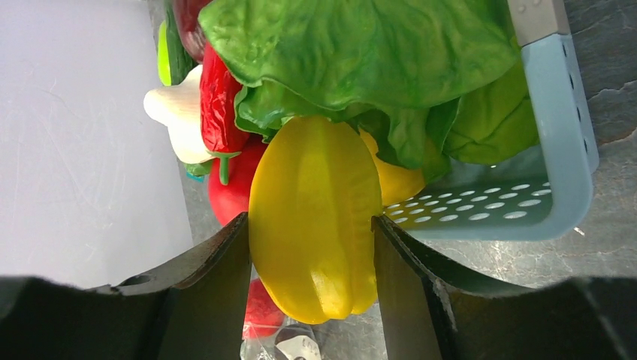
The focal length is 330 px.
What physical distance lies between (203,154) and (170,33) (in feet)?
0.32

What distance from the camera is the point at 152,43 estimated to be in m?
0.75

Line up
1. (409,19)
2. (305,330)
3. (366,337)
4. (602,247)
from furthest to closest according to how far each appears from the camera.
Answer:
(305,330) > (366,337) > (602,247) > (409,19)

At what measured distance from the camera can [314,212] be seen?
128 mm

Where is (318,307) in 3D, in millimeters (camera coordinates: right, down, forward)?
(0, 50, 128)

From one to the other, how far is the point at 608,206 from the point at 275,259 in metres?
0.17

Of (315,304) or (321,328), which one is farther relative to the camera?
(321,328)

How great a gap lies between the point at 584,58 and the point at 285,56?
0.497 feet

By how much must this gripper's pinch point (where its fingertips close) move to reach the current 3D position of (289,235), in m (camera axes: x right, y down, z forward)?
(-0.009, 0.005, -0.021)

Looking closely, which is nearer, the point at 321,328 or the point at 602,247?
the point at 602,247

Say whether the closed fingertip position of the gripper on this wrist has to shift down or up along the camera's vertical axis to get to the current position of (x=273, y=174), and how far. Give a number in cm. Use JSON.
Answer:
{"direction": "up", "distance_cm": 2.0}

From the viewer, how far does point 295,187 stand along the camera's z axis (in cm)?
12.9

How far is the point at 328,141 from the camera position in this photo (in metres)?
0.13

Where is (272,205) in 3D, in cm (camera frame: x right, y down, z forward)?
(-1.8, 1.0, 13.1)

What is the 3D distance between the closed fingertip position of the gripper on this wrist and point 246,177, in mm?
62

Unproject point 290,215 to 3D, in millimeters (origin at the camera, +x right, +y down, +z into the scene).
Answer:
(-11, 14, 129)

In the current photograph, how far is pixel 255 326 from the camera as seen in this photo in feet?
1.31

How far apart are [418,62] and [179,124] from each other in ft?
0.52

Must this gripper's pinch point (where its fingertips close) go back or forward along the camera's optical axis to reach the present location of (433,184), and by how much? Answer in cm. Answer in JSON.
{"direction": "forward", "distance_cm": 8.0}

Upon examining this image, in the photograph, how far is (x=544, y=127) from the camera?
0.338 feet

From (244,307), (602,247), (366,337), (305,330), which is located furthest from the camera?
(305,330)

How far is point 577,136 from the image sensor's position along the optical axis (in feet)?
0.32

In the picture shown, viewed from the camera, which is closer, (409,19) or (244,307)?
(409,19)

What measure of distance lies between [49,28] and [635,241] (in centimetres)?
90.0

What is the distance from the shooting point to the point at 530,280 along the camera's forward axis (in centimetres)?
19.9

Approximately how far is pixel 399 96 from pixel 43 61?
0.81 metres

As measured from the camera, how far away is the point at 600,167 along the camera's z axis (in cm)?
16.1
